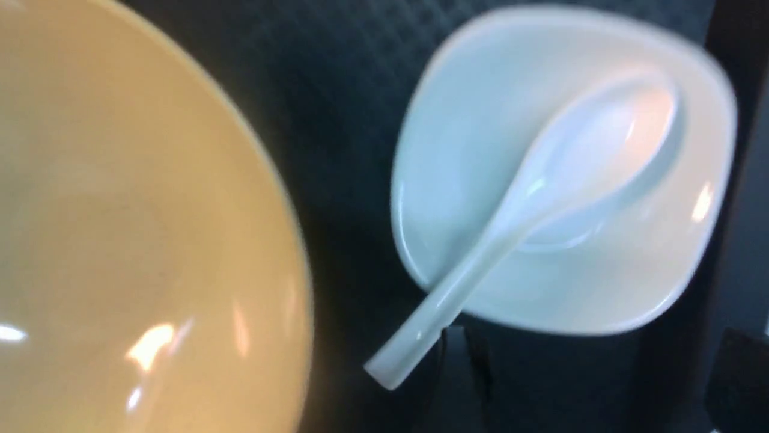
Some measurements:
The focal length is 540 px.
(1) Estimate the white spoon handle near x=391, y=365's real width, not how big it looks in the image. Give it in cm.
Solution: 1.4 centimeters.
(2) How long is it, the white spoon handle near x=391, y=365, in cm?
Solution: 7.8 centimeters.
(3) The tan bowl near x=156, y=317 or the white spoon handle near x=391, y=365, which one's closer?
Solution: The white spoon handle.
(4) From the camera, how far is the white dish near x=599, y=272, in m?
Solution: 0.227 meters.
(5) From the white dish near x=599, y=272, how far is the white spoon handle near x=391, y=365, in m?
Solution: 0.095 meters.
